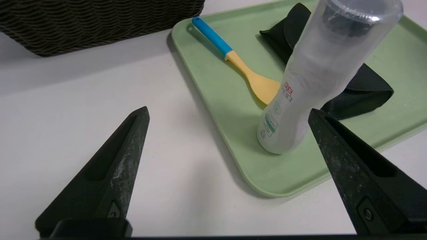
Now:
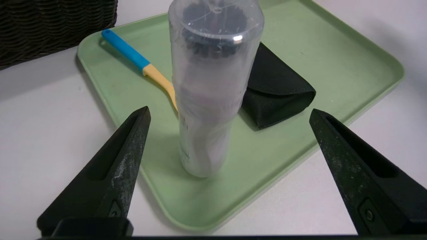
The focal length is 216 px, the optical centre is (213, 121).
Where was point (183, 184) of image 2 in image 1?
[258, 157]
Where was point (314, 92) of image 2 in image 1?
[391, 92]
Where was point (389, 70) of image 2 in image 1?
out of view
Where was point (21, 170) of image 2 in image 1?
hidden
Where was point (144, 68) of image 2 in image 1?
[227, 54]
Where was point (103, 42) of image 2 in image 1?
[190, 28]
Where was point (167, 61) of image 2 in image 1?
[245, 50]
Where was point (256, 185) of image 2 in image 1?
[324, 170]
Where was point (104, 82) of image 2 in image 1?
[191, 62]
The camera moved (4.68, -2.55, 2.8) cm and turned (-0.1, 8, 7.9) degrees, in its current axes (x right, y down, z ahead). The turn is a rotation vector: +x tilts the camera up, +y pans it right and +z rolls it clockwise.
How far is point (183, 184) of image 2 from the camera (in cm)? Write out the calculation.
Same point in image 1: (258, 157)
Lens distortion: small
Without the rotation = (258, 157) rotated by (0.1, -8, -7.9) degrees = (232, 152)
Disparity in x = 232 - 183 = 49 px
Pixels from centre = 232 - 213 = 19 px
Depth = (focal length * move right - pixels from centre * move ahead) / disparity = (216 * 4.68 - 19 * 2.8) / 49 = (1010.88 - 53.2) / 49 = 957.68 / 49 = 19.5 cm
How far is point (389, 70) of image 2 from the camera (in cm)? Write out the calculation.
Same point in image 1: out of view, so can't triangulate
Depth by eye ≈ 31.7 cm
